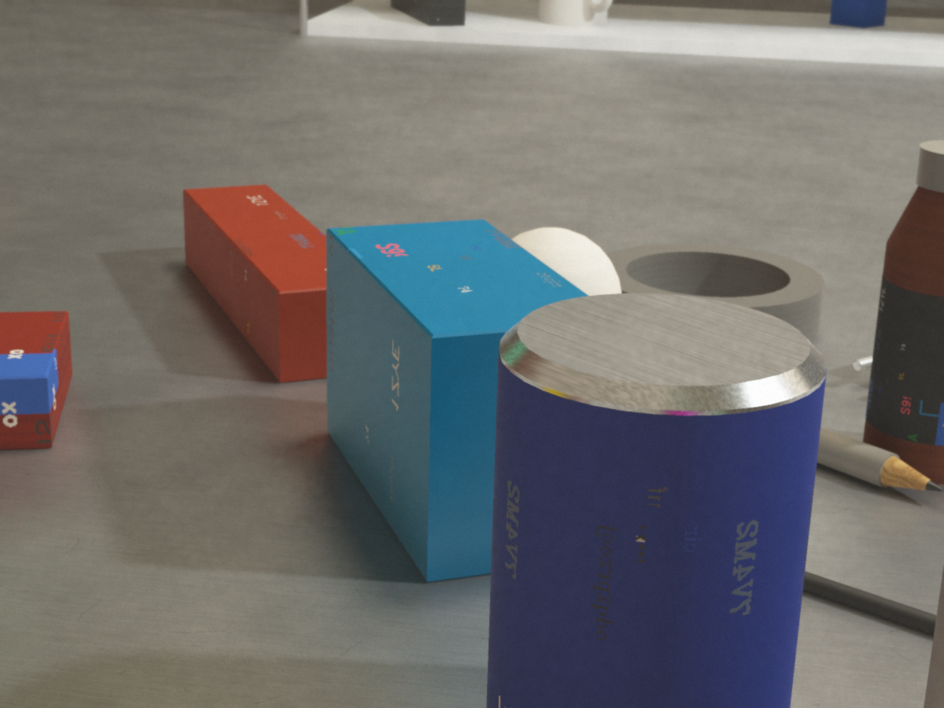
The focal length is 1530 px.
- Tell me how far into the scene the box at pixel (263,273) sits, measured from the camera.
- 638 millimetres
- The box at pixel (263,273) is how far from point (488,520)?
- 213 millimetres
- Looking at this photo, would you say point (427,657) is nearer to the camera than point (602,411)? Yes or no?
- No
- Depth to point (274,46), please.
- 1548 millimetres
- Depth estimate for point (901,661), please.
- 429 millimetres
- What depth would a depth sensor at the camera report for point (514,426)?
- 338 millimetres
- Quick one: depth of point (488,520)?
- 465 millimetres
